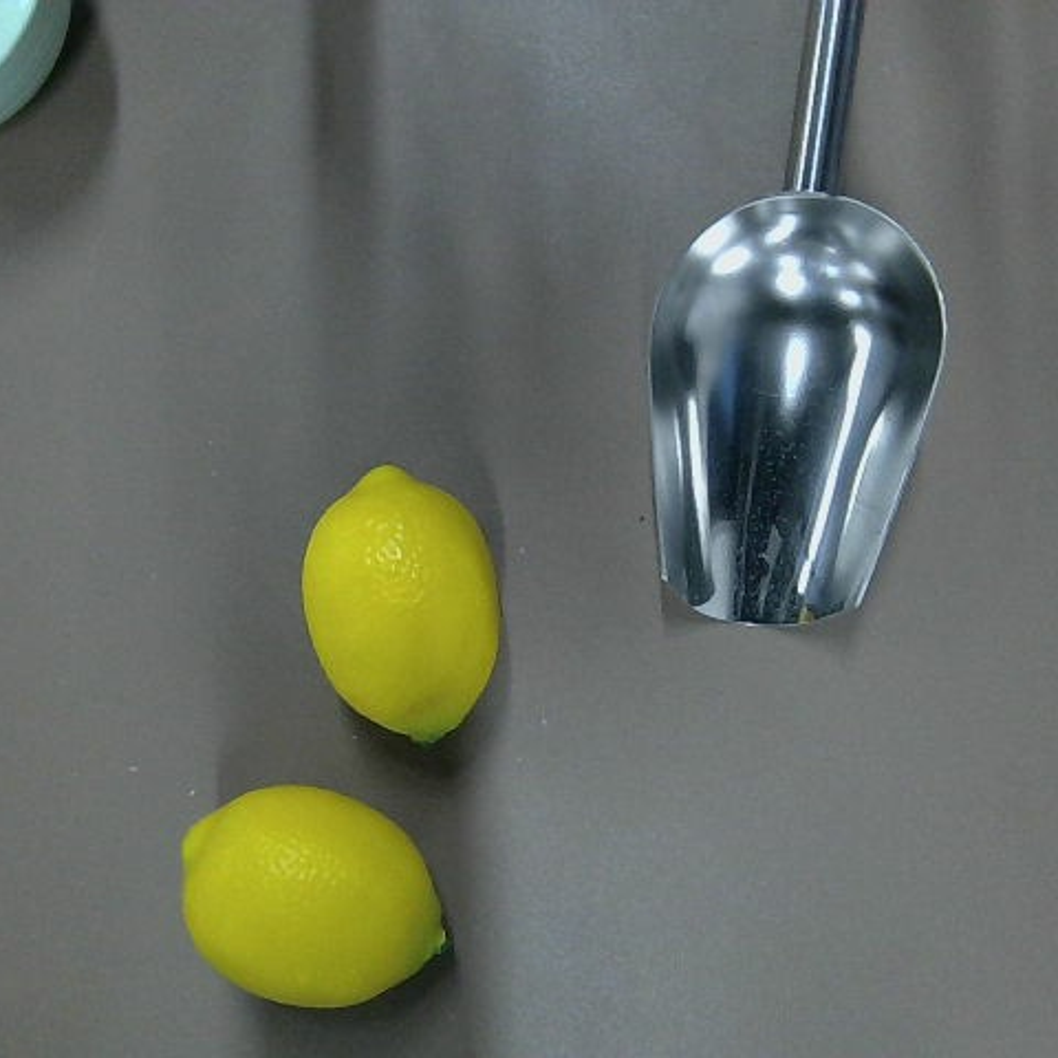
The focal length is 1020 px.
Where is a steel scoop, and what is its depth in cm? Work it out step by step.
Pixel: (792, 411)
Edges: (658, 300), (946, 324)
Apparent size = sqrt((946 - 658)**2 + (324 - 300)**2) = 289 px
Actual size ~ 9.5 cm
Distance from the camera = focal length * actual size / apparent size = 1020 * 9.5 / 289 = 33.5 cm
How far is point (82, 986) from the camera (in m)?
0.383
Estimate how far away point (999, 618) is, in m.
0.371
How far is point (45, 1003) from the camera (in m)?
0.384
